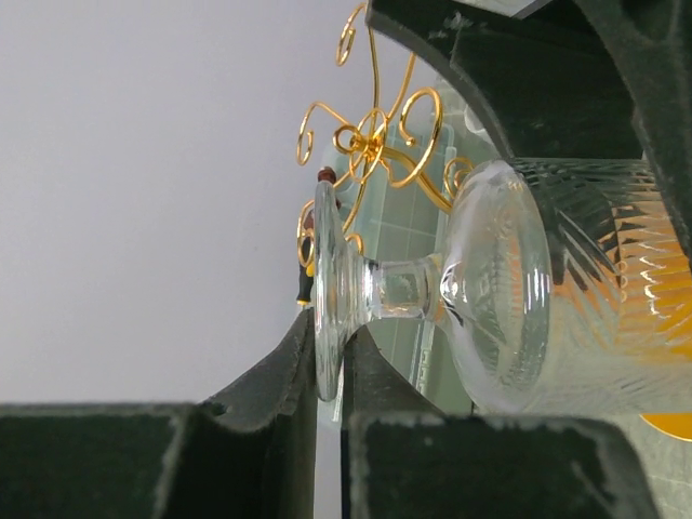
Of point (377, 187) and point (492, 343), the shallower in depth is point (492, 343).
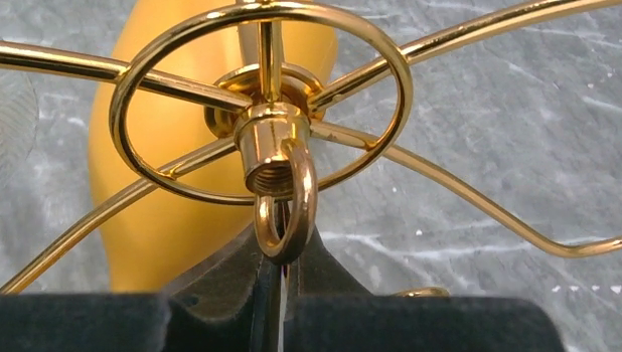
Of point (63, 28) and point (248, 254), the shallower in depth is point (248, 254).
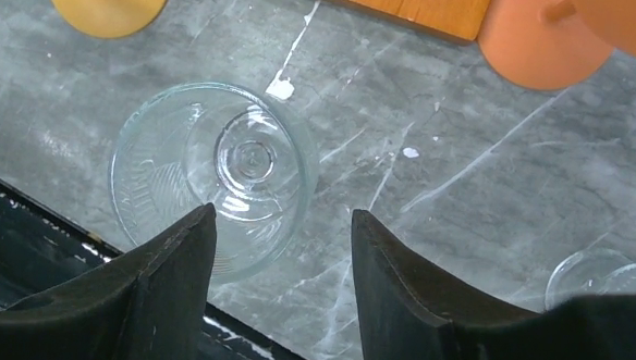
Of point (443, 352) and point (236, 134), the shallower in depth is point (443, 352).
